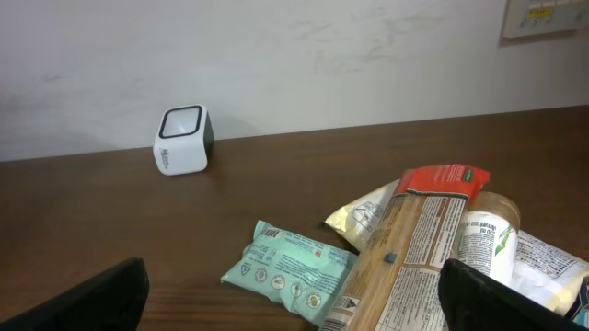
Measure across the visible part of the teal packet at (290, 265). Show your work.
Real size ≈ 6.6 cm
Opposite edges: (274, 300), (304, 236)
Size in the image = √((304 − 274)² + (300 − 236)²) = 71 px
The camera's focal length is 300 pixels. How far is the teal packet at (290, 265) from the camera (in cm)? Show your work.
Distance from the camera = focal length × real size ÷ size in the image = 300 × 6.6 ÷ 71 = 27.9 cm
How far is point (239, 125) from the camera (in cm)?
63.9
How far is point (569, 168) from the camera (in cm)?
40.3
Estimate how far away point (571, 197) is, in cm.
35.4
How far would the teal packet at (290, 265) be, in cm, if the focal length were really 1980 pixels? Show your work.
Distance from the camera = focal length × real size ÷ size in the image = 1980 × 6.6 ÷ 71 = 184.1 cm
